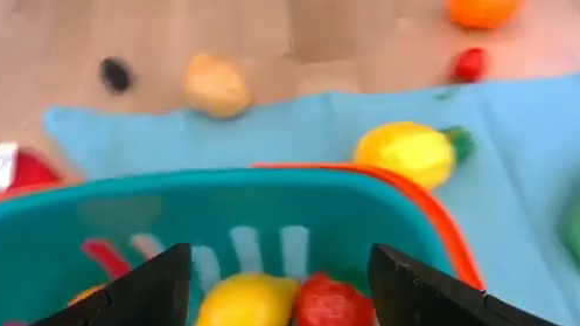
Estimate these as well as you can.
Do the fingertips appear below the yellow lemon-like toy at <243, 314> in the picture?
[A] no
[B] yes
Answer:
A
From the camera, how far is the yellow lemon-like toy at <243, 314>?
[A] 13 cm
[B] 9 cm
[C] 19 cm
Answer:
C
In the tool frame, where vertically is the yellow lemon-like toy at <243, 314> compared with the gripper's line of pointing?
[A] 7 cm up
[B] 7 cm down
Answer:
B
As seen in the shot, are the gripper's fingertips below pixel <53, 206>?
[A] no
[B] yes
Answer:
B
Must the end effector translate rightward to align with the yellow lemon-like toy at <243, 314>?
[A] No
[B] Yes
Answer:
A
